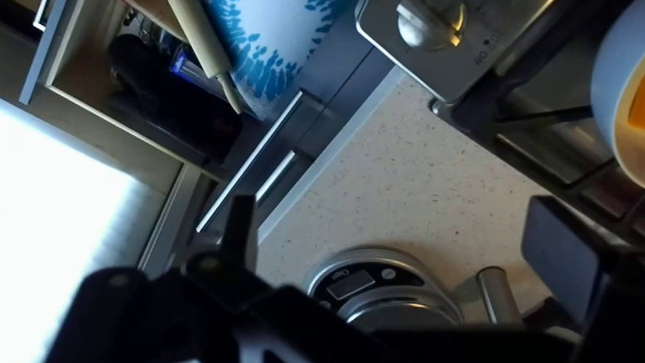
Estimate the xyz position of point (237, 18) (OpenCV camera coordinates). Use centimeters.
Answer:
(-18.0, -34.5, 103.0)

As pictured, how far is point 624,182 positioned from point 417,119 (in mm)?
190

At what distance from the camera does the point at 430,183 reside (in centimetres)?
50.7

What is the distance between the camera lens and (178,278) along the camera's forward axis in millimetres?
115

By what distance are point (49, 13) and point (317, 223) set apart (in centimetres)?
83.1

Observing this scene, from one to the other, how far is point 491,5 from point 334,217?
0.261 m

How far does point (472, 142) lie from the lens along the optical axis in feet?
1.568

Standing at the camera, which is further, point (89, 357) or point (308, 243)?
point (308, 243)

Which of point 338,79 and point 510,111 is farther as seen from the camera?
point 338,79

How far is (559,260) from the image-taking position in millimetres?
144

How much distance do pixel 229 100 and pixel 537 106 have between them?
2.637ft

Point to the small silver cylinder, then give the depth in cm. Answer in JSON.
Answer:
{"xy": [498, 296], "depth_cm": 55.3}

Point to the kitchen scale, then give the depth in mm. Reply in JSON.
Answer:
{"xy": [394, 291], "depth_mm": 566}

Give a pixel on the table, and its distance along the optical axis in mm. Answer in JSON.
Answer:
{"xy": [400, 185], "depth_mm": 510}

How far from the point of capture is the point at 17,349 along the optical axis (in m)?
1.253

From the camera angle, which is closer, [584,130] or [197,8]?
[584,130]

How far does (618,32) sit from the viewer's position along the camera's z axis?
0.340 meters

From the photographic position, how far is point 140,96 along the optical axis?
1199mm

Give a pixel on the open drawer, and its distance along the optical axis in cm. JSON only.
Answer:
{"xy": [87, 1], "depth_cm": 102.2}

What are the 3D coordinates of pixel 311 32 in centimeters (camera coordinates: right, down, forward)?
(-2.2, -31.0, 102.3)

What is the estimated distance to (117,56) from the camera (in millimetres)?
1169
